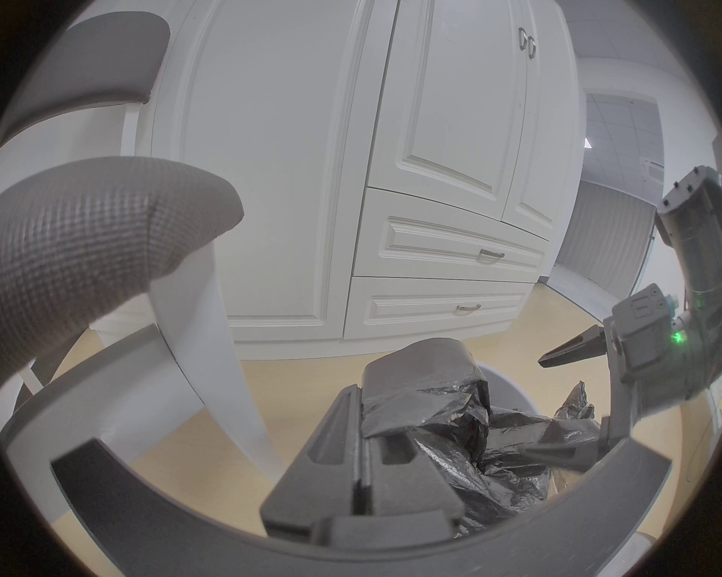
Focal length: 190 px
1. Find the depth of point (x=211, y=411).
Depth: 7.1 centimetres.
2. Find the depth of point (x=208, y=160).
Depth: 23.4 centimetres.
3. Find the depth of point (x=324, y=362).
Depth: 51.3 centimetres.
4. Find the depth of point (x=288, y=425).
Depth: 34.5 centimetres.
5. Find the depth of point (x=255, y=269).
Depth: 35.1 centimetres.
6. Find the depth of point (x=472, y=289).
Depth: 54.3 centimetres.
